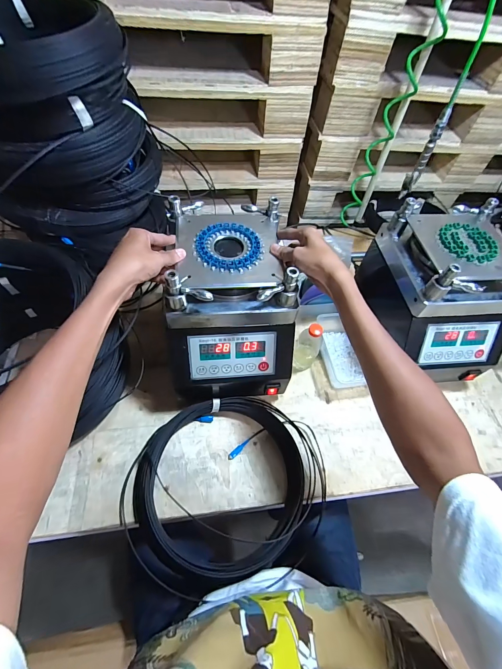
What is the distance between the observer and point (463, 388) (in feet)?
2.344

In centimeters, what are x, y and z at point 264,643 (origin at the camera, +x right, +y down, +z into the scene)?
(1.1, 26.4, 25.6)

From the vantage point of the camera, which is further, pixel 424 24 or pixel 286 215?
pixel 286 215

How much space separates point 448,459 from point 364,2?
924mm

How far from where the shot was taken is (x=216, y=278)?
461mm

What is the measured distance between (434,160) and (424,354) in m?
0.853

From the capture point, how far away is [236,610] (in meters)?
0.298

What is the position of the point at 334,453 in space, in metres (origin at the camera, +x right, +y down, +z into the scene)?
(0.166, 0.239, 0.599)

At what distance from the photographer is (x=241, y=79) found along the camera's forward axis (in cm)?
76.6

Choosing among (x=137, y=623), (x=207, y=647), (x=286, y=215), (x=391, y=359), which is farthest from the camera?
(x=286, y=215)

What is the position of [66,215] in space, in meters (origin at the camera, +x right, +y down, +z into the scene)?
(-0.362, -0.233, 0.589)

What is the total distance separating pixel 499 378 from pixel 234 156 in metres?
1.083

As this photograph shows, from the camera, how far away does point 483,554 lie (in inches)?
8.98

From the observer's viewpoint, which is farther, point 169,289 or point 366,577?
point 366,577

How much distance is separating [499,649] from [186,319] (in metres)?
0.444

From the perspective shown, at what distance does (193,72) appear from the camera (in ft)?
2.478

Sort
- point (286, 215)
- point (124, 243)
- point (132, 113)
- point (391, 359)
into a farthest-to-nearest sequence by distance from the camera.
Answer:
point (286, 215) > point (132, 113) > point (124, 243) > point (391, 359)

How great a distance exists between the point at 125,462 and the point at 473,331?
27.85 inches

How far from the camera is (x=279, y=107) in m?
0.795

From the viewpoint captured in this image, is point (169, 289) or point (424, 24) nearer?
point (169, 289)

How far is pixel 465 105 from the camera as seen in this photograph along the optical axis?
90.8 centimetres

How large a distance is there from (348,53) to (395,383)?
824mm

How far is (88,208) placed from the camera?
1.980ft
